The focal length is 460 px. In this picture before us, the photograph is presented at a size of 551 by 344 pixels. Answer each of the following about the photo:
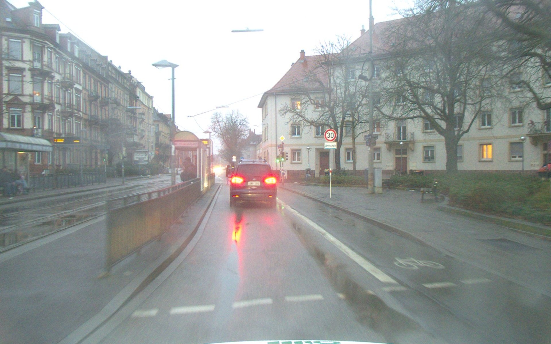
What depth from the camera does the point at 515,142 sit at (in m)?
42.7

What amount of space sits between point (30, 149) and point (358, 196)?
16.1 metres

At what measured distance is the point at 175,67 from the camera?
39.8ft

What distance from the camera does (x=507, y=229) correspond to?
35.9ft

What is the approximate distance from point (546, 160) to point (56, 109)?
175ft

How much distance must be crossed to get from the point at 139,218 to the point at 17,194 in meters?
18.0

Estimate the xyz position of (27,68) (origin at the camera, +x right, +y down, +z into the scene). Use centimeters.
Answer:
(-2801, -1070, 5142)

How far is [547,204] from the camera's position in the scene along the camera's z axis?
1212 centimetres

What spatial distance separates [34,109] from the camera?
5202 cm

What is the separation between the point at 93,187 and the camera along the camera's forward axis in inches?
1270

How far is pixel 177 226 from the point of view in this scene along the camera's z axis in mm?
10928

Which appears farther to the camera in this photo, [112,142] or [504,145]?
[112,142]

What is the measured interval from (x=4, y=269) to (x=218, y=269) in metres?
2.95

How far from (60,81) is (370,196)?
5004cm

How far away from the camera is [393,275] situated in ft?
22.9

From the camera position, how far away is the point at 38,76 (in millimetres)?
52460

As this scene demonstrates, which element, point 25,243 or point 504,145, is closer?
point 25,243

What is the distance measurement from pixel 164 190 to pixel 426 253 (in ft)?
17.3

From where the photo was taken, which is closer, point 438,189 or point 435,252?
point 435,252

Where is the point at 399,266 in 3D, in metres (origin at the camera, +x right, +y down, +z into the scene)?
(1.94, 1.50, 7.50)

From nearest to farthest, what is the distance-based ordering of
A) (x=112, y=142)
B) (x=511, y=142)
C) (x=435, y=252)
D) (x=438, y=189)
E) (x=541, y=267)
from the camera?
1. (x=541, y=267)
2. (x=435, y=252)
3. (x=438, y=189)
4. (x=511, y=142)
5. (x=112, y=142)

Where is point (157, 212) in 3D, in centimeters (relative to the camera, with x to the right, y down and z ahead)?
(-225, 76, 856)

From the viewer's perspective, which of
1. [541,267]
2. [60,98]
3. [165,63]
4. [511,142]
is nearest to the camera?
[541,267]
